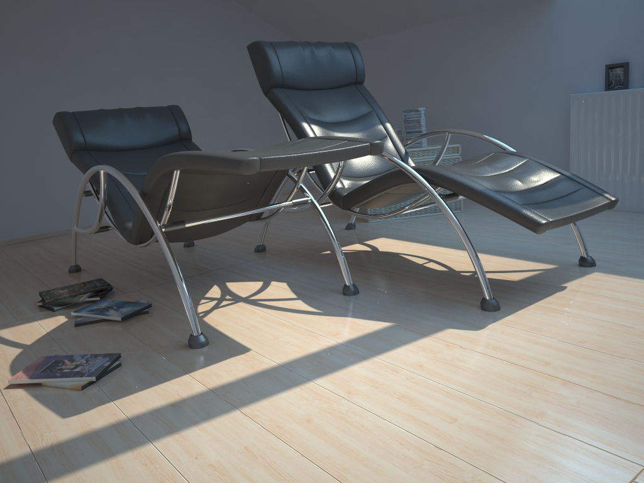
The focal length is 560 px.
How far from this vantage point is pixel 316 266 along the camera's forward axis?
10.1 ft

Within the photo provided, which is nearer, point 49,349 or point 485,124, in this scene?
point 49,349

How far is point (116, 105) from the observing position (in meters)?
4.96

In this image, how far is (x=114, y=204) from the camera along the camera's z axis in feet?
9.02

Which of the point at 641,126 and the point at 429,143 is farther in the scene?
the point at 429,143

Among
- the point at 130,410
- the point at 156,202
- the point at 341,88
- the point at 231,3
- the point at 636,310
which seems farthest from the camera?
the point at 231,3

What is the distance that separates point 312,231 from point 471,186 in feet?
6.26

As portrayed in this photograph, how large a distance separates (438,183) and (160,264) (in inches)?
74.0

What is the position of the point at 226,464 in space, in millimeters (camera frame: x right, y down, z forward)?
(-231, 537, 1343)

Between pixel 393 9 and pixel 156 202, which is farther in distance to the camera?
pixel 393 9

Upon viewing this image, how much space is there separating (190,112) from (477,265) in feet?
12.9

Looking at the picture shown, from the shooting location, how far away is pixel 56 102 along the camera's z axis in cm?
466

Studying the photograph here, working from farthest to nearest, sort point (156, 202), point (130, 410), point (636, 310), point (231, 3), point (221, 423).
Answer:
point (231, 3), point (156, 202), point (636, 310), point (130, 410), point (221, 423)

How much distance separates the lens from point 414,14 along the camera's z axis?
4.77 metres

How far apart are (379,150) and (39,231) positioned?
3.70m

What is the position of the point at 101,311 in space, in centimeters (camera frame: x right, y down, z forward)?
(-99, 32, 251)

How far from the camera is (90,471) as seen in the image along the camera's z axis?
4.47 ft

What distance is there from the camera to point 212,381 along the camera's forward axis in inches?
70.4

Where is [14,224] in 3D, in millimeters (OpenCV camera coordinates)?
(-2525, -137, 4575)

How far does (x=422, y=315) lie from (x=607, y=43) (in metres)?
2.71

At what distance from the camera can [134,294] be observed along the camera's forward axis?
2.83m

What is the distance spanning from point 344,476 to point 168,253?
1.19 metres

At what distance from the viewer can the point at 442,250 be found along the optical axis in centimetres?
316
